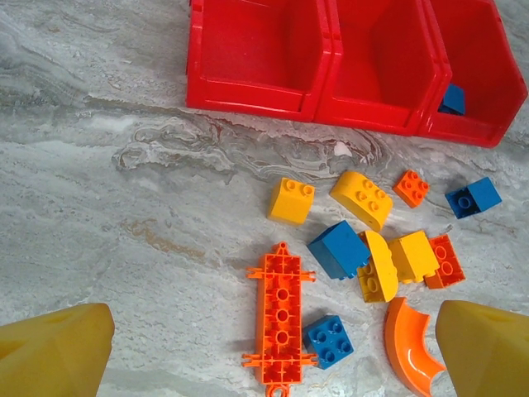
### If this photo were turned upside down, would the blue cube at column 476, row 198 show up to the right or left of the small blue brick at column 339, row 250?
left

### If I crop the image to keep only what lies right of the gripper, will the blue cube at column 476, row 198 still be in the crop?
yes

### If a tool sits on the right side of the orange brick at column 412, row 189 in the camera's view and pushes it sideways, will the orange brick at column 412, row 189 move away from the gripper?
no

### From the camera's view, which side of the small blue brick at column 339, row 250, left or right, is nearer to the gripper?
left

